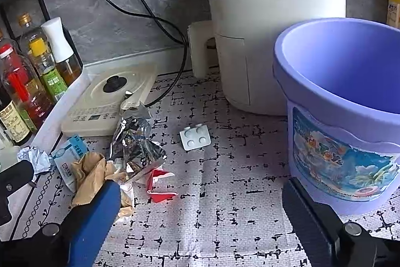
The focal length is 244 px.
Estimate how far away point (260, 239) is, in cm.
23.3
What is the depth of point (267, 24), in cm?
28.0
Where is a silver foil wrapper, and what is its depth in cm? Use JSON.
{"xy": [137, 144], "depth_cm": 32.8}
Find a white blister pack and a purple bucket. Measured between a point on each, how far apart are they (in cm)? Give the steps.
White blister pack: pixel (195, 137), depth ≈ 35.6 cm
Purple bucket: pixel (366, 112), depth ≈ 12.3 cm
Offset in the image plane ≈ 11.4 cm
Depth offset = 35.6 - 12.3 = 23.3 cm
Straight-line distance = sqrt(offset in the image plane^2 + depth offset^2) = sqrt(11.4^2 + 23.3^2) = 25.9 cm
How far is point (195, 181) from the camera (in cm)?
31.1
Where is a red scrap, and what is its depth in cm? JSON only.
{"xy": [161, 197], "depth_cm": 29.4}
